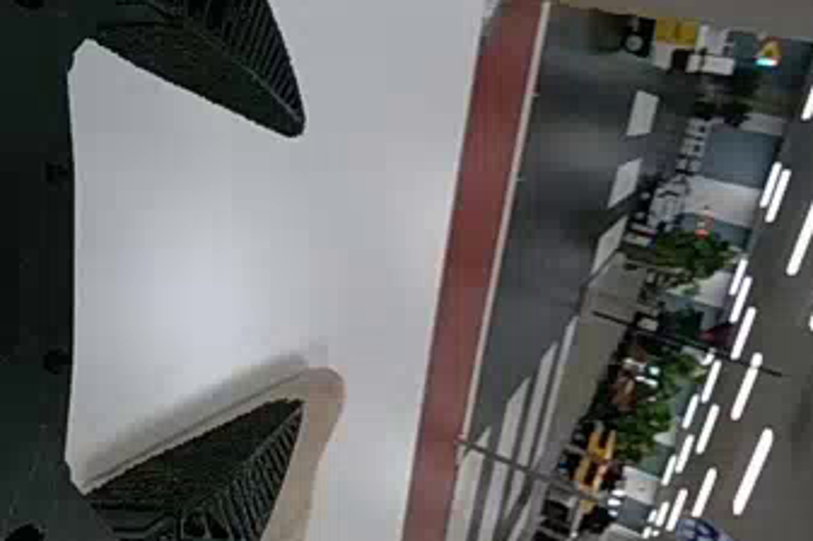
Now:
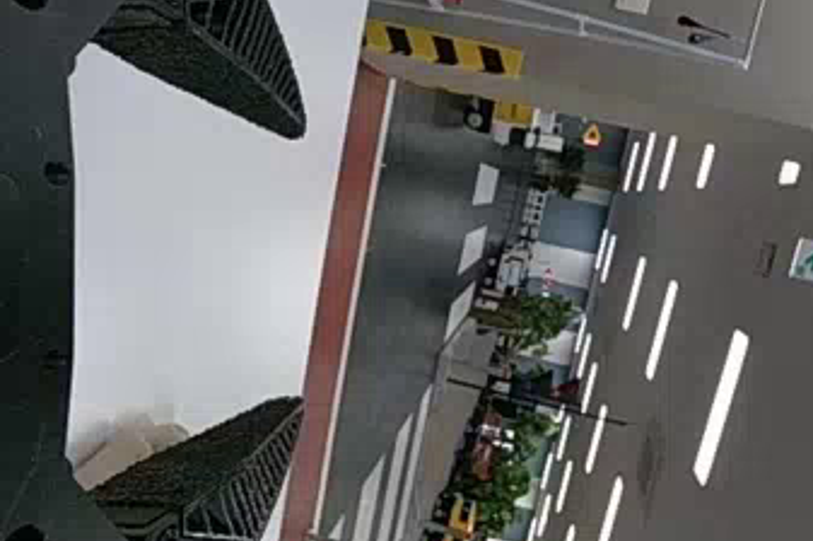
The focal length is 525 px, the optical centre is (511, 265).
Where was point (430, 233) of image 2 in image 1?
[581, 165]
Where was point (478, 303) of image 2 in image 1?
[628, 238]
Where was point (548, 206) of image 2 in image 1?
[711, 137]
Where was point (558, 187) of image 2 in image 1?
[724, 115]
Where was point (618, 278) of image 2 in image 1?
[788, 218]
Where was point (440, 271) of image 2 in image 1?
[589, 204]
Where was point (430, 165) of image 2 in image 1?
[583, 93]
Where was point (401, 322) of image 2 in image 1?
[549, 253]
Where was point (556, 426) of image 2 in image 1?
[702, 368]
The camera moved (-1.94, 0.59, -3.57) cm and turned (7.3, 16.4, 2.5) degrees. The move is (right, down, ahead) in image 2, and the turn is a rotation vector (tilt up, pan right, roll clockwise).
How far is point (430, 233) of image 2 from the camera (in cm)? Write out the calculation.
Match in image 1: (581, 165)
Lens distortion: small
Without the rotation = (581, 165) rotated by (-7.3, -16.4, -2.5) degrees = (427, 234)
Parallax in x = 427 - 430 = -3 px, too small to triangulate
Depth ≈ 493.7 cm
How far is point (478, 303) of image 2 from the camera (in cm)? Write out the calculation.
Match in image 1: (628, 238)
Lens distortion: small
Without the rotation = (628, 238) rotated by (-7.3, -16.4, -2.5) degrees = (476, 304)
Parallax in x = 476 - 478 = -2 px, too small to triangulate
Depth ≈ 930.5 cm
